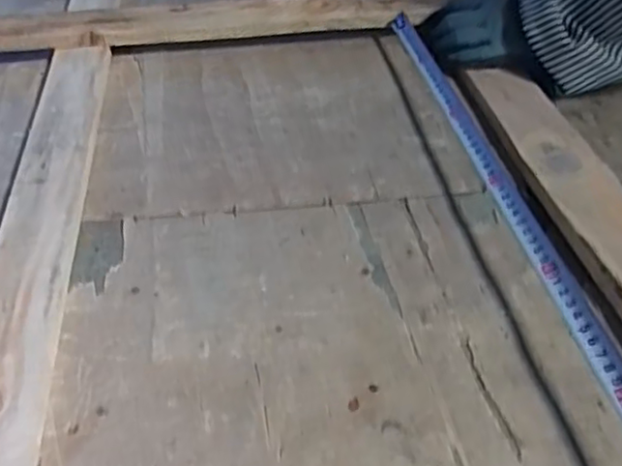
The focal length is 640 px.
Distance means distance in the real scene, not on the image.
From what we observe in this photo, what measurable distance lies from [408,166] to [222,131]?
6.86 inches

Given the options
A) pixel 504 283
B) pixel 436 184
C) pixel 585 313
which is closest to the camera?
pixel 585 313

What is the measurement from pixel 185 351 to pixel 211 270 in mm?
74

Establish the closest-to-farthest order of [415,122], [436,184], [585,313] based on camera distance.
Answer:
[585,313], [436,184], [415,122]

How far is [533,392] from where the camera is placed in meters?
0.416

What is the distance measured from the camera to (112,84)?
0.657 meters

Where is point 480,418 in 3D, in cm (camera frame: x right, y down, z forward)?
(10.1, 11.3, 39.8)

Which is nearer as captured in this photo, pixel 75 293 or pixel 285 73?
pixel 75 293

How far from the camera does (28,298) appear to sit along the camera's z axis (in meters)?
0.417

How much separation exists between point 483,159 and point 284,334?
22.9cm

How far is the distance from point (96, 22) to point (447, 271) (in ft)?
1.501

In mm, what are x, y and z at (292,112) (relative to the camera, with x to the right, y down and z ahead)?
(-20, -117, 635)

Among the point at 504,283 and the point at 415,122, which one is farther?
the point at 415,122

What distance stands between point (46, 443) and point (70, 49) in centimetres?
45.5

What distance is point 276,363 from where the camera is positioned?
0.417m

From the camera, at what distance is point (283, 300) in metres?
0.455

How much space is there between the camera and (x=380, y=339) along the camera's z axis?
17.22 inches

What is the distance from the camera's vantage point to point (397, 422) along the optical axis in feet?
1.285

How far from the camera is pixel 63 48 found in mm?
666

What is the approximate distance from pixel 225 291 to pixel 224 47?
0.354 meters

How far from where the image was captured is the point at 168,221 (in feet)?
1.682

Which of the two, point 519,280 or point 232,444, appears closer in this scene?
point 232,444

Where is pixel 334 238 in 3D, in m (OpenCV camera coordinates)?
(0.017, 0.005, 0.508)
